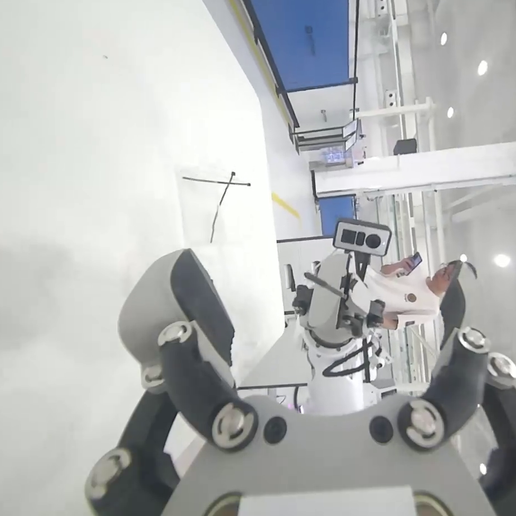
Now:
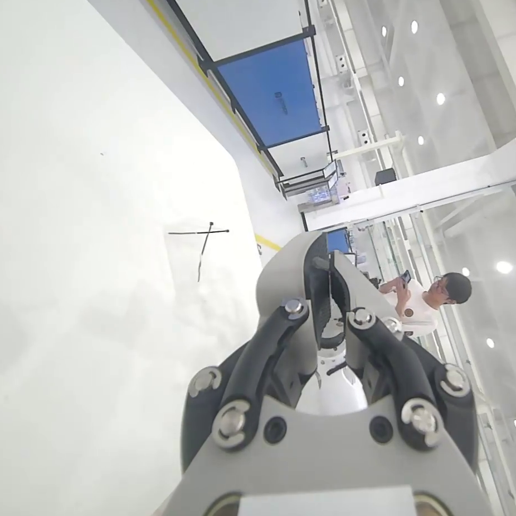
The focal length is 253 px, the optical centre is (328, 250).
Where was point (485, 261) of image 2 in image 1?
[484, 251]
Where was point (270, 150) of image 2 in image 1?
[290, 95]
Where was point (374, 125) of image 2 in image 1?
[404, 85]
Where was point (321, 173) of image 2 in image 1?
[340, 131]
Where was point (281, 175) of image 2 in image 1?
[297, 126]
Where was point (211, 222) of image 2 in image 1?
[233, 172]
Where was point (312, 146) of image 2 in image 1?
[336, 98]
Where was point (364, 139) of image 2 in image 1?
[390, 100]
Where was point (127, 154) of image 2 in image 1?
[143, 69]
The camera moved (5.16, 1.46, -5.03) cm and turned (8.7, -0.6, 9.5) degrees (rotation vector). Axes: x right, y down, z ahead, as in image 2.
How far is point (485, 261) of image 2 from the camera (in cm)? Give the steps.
Same point in image 1: (484, 251)
Lens distortion: small
With the camera's turn undone = (484, 251) rotated by (-8.7, 0.6, -9.5) degrees = (490, 263)
Parallax in x = 490 − 485 = 5 px, too small to triangulate
Estimated depth ≈ 373.0 cm
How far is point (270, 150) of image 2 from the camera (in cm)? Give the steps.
Same point in image 1: (290, 95)
Lens distortion: small
With the camera's turn undone = (290, 95) rotated by (-8.7, 0.6, -9.5) degrees = (275, 151)
Parallax in x = 275 − 270 = 5 px, too small to triangulate
Estimated depth ≈ 337.1 cm
